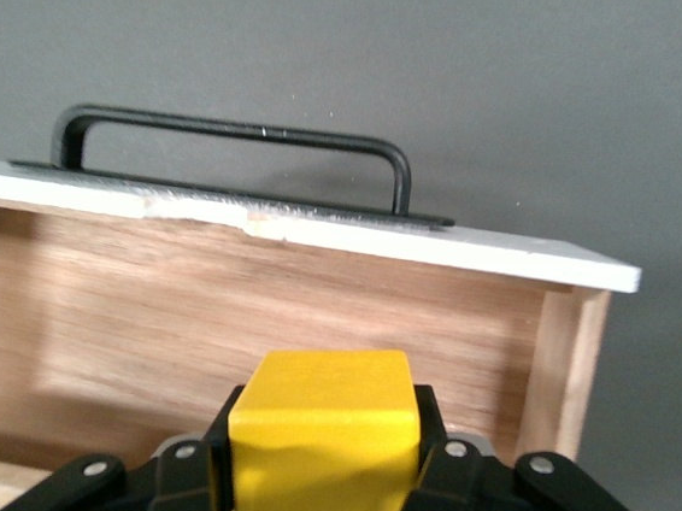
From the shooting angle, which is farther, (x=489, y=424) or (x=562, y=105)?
(x=562, y=105)

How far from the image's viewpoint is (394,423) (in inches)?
4.55

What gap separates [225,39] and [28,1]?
0.534 ft

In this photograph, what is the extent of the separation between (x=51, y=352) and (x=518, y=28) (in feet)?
1.21

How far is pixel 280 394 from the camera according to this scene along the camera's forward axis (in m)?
0.13

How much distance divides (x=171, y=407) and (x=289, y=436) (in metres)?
0.19

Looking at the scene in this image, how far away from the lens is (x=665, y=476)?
0.35 meters

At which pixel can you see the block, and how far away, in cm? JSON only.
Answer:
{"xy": [323, 442], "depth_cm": 11.6}

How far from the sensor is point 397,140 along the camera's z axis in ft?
1.12

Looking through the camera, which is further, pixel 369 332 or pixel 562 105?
pixel 562 105

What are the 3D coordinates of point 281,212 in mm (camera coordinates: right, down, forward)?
(-23, -17, 183)

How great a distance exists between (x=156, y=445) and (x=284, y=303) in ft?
0.40

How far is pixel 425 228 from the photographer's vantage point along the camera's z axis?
194 mm

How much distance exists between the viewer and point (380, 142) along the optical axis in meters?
0.20

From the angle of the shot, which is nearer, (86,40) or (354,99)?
(354,99)

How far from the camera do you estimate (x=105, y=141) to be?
375 mm

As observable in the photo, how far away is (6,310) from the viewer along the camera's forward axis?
28.0 centimetres

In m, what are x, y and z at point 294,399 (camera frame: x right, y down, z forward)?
(-0.012, 0.038, 0.123)
